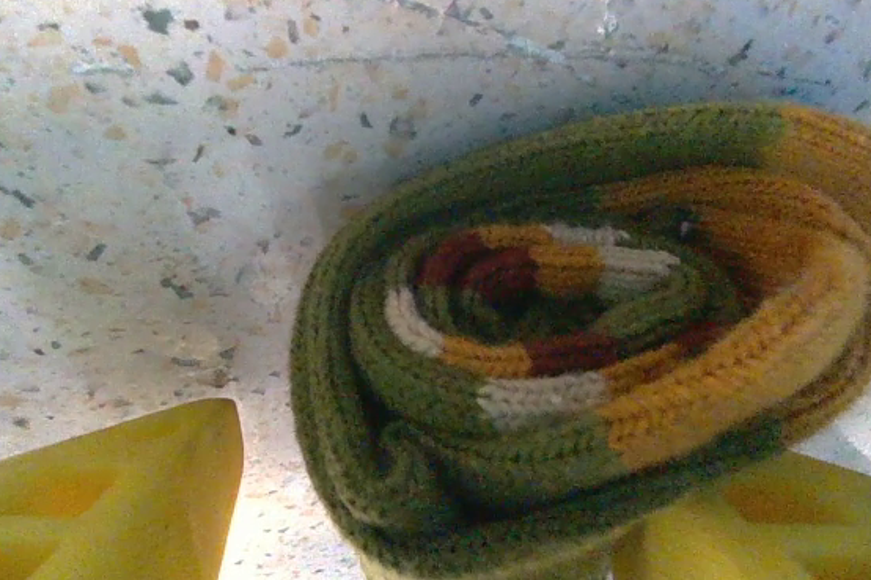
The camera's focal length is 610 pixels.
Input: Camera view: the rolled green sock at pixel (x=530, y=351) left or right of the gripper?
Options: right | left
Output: right
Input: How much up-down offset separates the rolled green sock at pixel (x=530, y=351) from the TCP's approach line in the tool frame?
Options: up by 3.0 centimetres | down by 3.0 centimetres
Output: up by 3.0 centimetres
